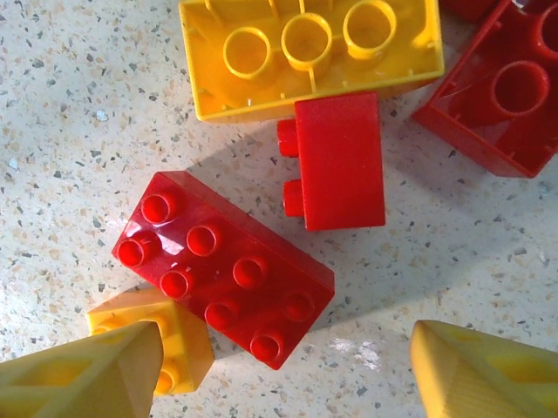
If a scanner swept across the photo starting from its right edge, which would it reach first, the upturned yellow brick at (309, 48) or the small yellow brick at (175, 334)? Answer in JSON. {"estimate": "the upturned yellow brick"}
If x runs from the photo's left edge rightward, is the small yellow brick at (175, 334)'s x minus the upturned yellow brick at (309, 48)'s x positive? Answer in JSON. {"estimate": "no"}
